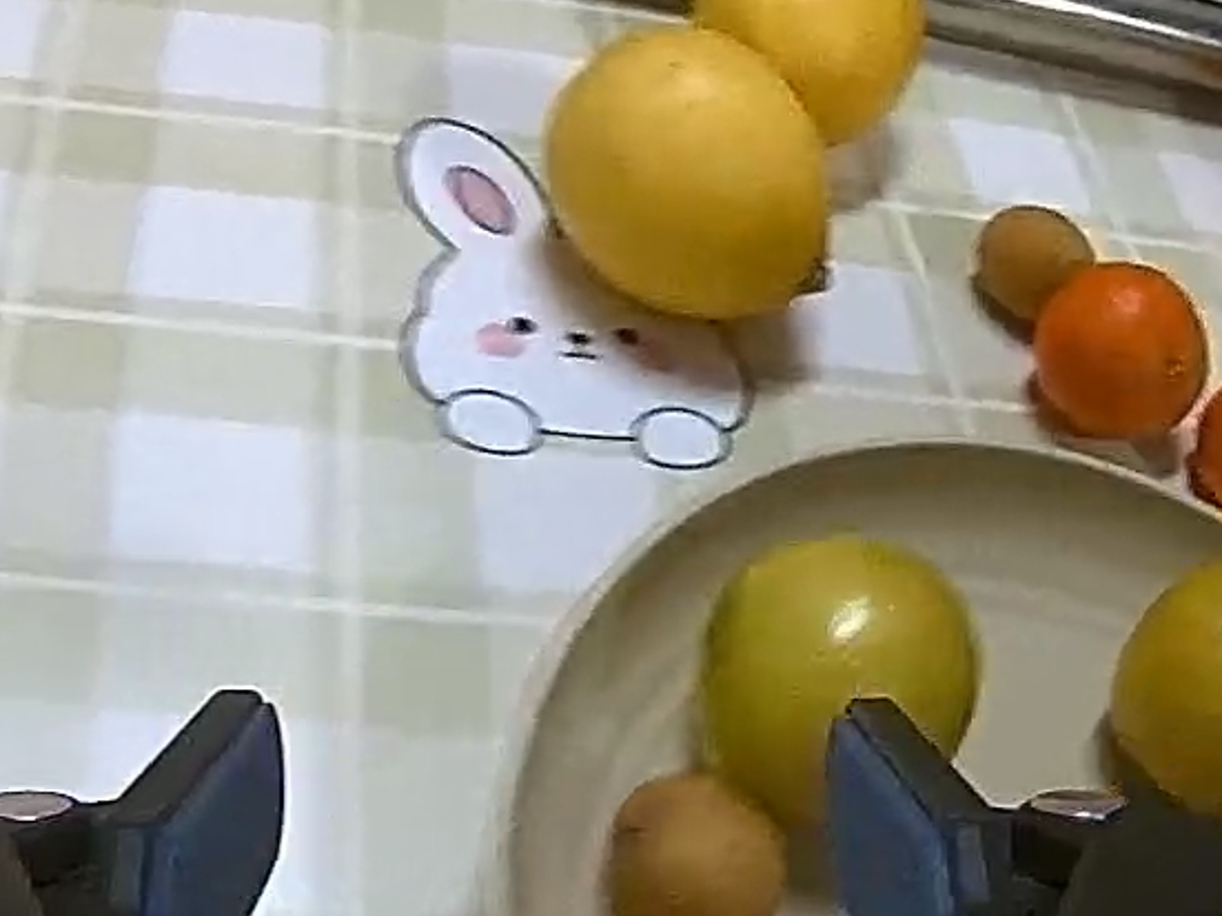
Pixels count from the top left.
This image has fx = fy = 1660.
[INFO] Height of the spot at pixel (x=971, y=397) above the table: 0.0 cm.
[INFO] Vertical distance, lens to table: 23.8 cm.
